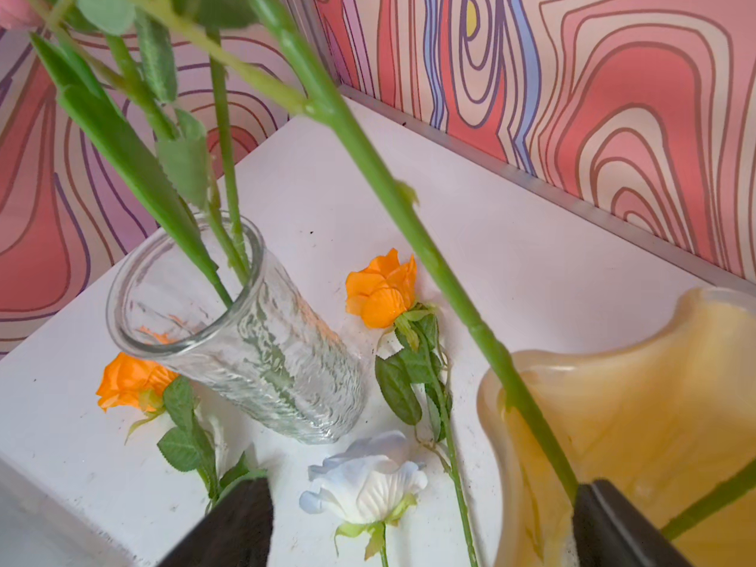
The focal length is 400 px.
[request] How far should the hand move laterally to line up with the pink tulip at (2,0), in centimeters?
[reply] Left: 15 cm.
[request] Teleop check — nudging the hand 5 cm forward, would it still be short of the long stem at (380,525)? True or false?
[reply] True.
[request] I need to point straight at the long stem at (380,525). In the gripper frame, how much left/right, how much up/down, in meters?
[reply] Left: 0.04 m, down: 0.19 m.
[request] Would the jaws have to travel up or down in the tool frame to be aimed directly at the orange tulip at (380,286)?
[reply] Down.
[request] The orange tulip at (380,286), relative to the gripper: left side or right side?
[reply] Left.
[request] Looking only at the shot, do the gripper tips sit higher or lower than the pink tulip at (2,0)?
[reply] Lower.
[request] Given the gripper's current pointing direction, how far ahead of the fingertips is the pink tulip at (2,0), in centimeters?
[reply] 10 cm.
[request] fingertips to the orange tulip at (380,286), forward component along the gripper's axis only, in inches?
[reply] 10 in.
